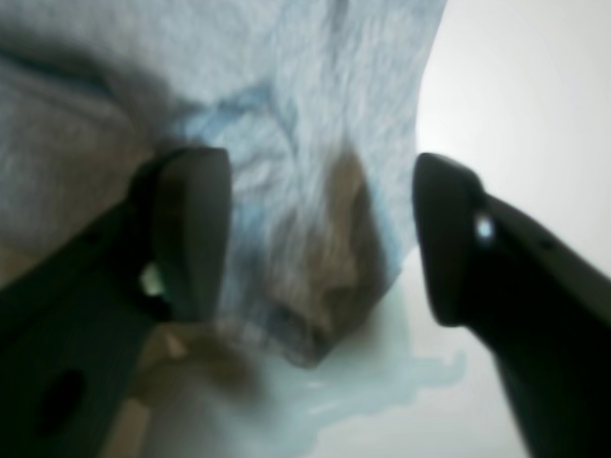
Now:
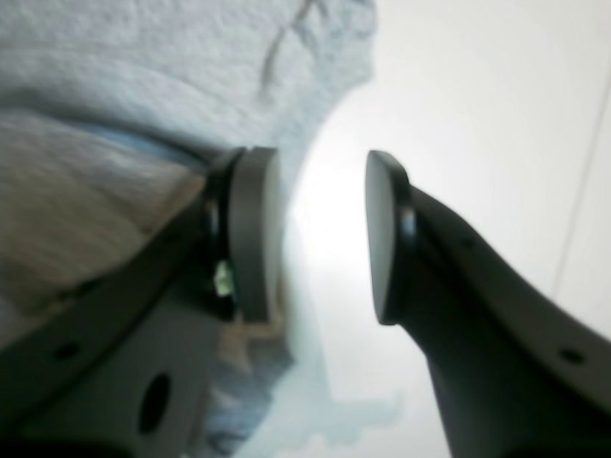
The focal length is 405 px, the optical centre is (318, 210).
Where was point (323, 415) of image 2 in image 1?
hidden
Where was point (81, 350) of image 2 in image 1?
on the gripper
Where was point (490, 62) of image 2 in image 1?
out of view
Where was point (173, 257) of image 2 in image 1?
on the gripper
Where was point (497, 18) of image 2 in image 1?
out of view
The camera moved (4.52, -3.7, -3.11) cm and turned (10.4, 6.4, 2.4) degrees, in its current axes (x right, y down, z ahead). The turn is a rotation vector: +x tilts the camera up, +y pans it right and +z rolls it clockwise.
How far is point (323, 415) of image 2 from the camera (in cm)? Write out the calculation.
In image 1: hidden, so can't triangulate
Depth by eye ≈ 19.8 cm
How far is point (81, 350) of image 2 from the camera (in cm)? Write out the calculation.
In image 1: it moves with the camera, so can't triangulate
Depth by eye ≈ 5.6 cm
